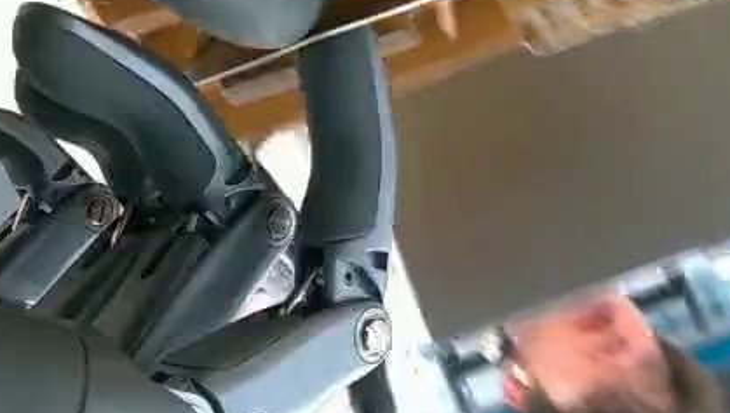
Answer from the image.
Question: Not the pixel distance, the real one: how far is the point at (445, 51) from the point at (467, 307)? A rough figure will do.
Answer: 14 cm

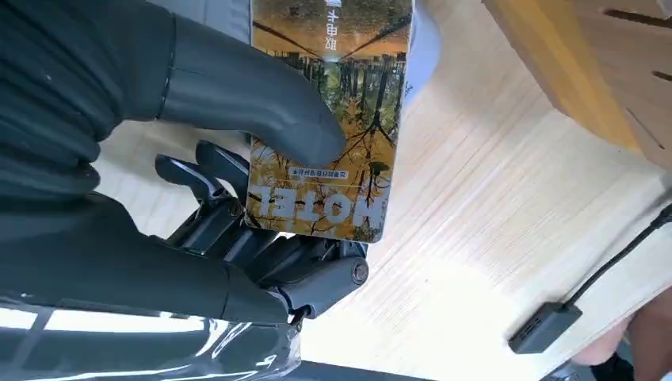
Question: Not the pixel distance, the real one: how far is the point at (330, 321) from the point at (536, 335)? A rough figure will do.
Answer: 26 cm

